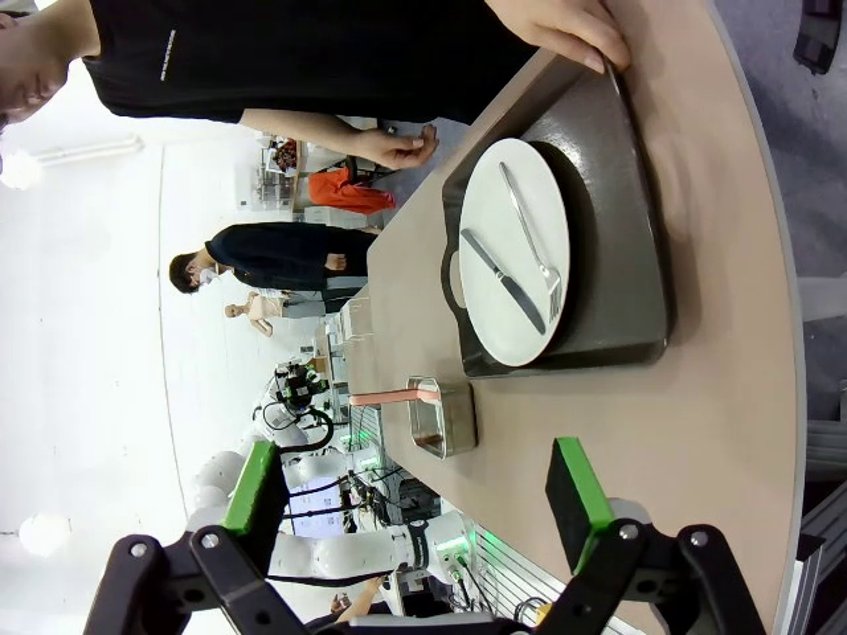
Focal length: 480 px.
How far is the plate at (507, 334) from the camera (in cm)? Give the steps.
Actual size ≈ 25.3 cm
Edges: (514, 139), (514, 365)
Size in the image = 365 - 139 = 226 px
Depth = focal length × actual size / size in the image = 480 × 25.3 / 226 = 53.7 cm
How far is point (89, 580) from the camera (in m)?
3.348
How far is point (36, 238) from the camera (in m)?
3.468
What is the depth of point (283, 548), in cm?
104.5
